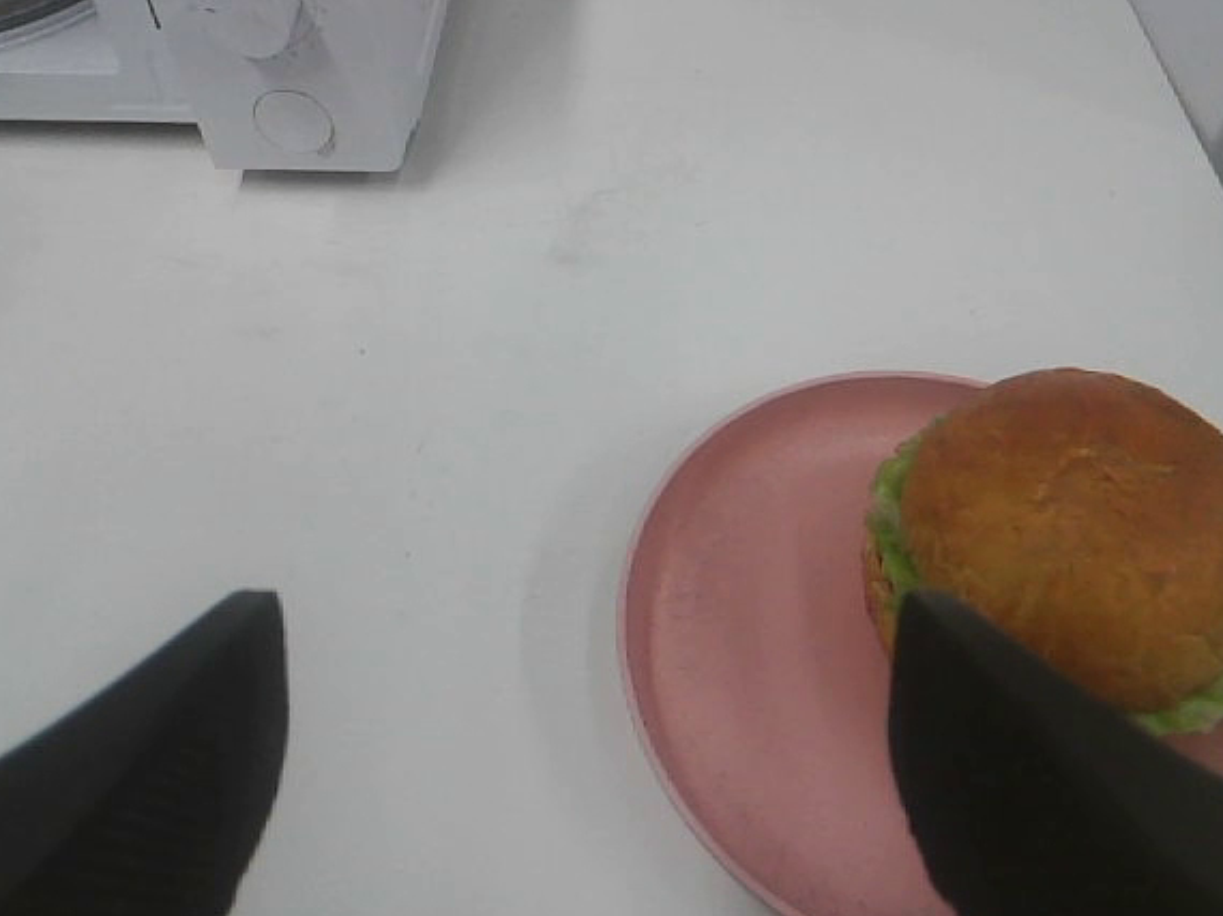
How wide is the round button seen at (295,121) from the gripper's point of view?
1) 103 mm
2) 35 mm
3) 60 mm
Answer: 2
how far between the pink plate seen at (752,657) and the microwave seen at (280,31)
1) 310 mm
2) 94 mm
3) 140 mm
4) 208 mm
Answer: 1
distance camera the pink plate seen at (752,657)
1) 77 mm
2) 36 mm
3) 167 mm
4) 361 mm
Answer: 4
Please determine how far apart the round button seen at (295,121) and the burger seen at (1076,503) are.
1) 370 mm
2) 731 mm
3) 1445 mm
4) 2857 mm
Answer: 1
